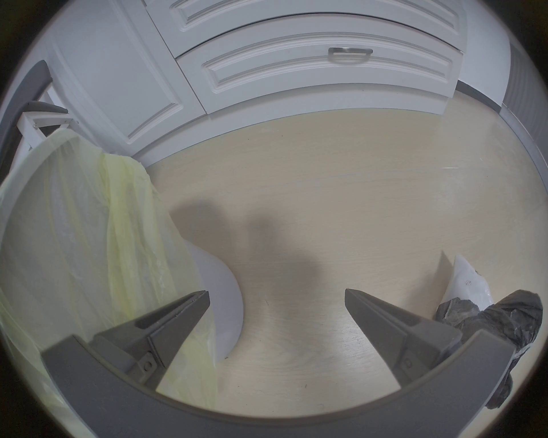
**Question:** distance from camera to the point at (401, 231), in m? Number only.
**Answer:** 0.18

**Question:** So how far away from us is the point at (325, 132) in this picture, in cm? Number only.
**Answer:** 31

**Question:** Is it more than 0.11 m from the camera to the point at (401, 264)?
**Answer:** yes

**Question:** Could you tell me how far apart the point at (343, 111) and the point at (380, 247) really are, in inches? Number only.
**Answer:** 15

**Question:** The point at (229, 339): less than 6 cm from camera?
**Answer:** no

